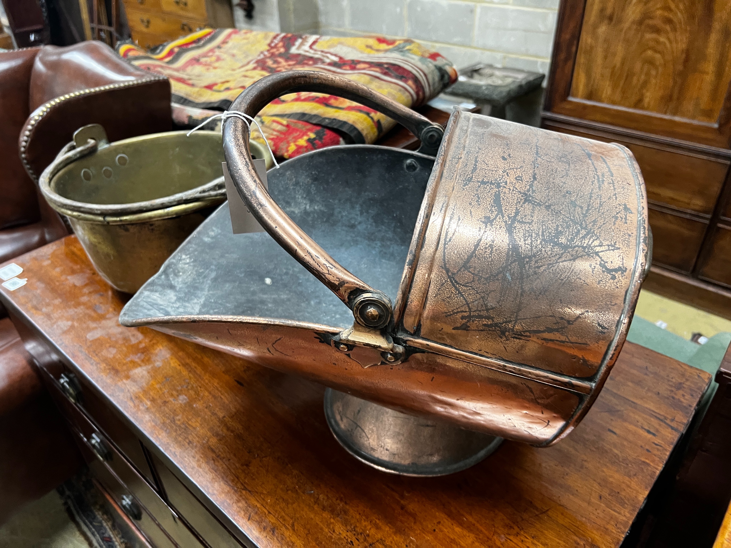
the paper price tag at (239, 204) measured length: 7.2 cm
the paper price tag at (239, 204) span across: 4.0 cm
